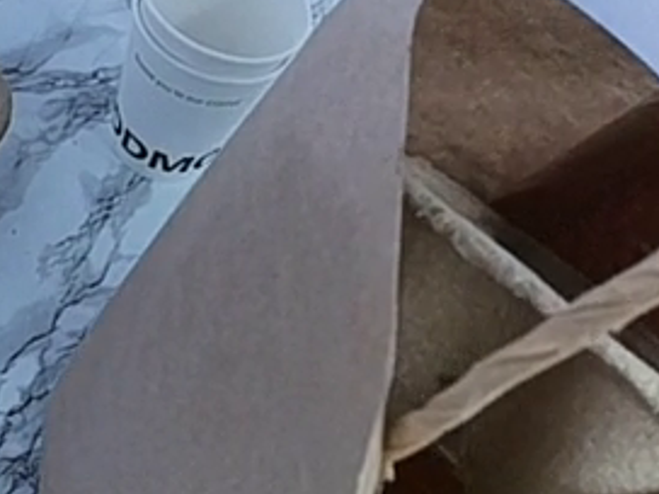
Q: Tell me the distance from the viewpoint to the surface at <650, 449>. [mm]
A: Approximately 100 millimeters
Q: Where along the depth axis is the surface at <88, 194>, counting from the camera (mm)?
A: Approximately 448 millimeters
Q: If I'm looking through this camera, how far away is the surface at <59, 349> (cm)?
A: Approximately 39.7 centimeters
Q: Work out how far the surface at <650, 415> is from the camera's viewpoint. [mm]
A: Approximately 97 millimeters
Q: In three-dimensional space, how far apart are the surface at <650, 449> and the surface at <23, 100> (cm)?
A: Approximately 43.9 centimeters
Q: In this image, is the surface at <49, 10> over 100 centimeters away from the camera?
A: No
